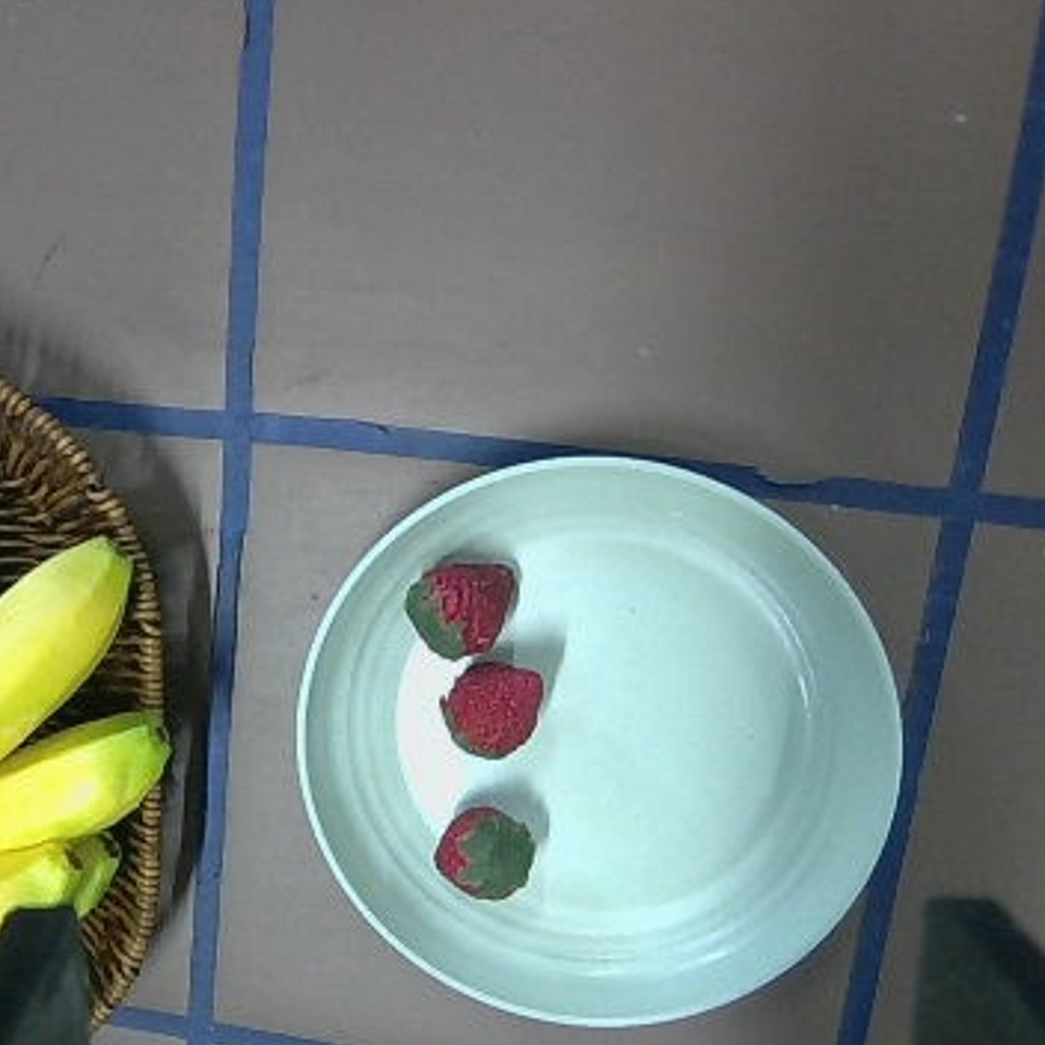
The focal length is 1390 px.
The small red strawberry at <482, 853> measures 3.2 cm across.
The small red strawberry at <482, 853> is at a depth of 46.1 cm.
